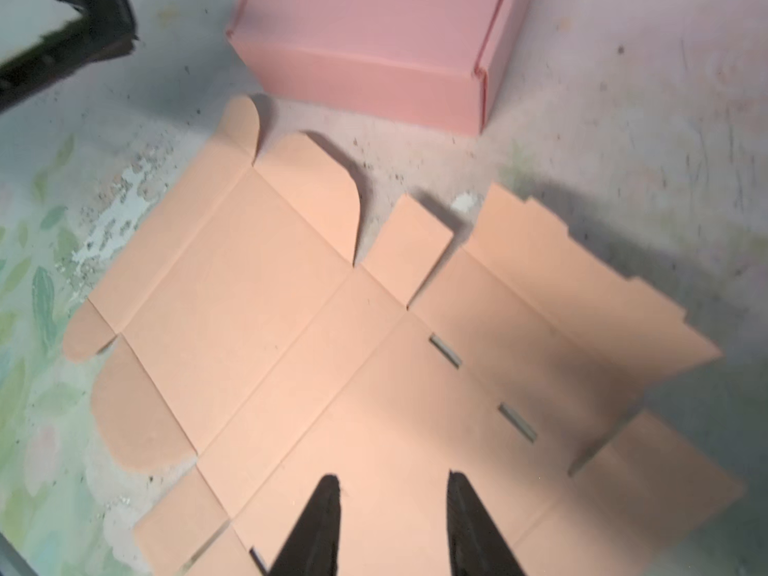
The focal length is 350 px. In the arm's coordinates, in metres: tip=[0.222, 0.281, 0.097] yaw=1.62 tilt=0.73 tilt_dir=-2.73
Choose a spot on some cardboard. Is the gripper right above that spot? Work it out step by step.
Cardboard: pixel (277, 366)
Spot straight below the gripper: (437, 436)
Gap right in the picture ≈ -0.092 m
Gap up in the picture ≈ 0.033 m
Picture right, in the arm's axes = (cos(yaw), sin(yaw)) = (cos(1.62), sin(1.62)) = (-0.049, 0.999)
Picture up, in the arm's axes = (-sin(yaw), cos(yaw)) = (-0.999, -0.049)
Move = gap right × picture right + gap up × picture up = -0.092 × (-0.049, 0.999) + 0.033 × (-0.999, -0.049) = (-0.028, -0.094) m
Target = tip + move = (0.222, 0.281) + (-0.028, -0.094) = (0.194, 0.187) m
Distance to move = √((-0.028)² + (-0.094)²) = 0.098 m
Lined up (within 0.02 m)? 0.098 ≥ 0.02, so no
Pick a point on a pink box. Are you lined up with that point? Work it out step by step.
Pink box: pixel (390, 41)
Spot straight below the gripper: (437, 436)
Gap right in the picture ≈ -0.008 m
Gap up in the picture ≈ 0.179 m
Picture right, in the arm's axes = (cos(yaw), sin(yaw)) = (cos(1.62), sin(1.62)) = (-0.049, 0.999)
Picture up, in the arm's axes = (-sin(yaw), cos(yaw)) = (-0.999, -0.049)
Move = gap right × picture right + gap up × picture up = -0.008 × (-0.049, 0.999) + 0.179 × (-0.999, -0.049) = (-0.178, -0.017) m
Target = tip + move = (0.222, 0.281) + (-0.178, -0.017) = (0.044, 0.264) m
Distance to move = √((-0.178)² + (-0.017)²) = 0.179 m
Lined up (within 0.02 m)? 0.179 ≥ 0.02, so no
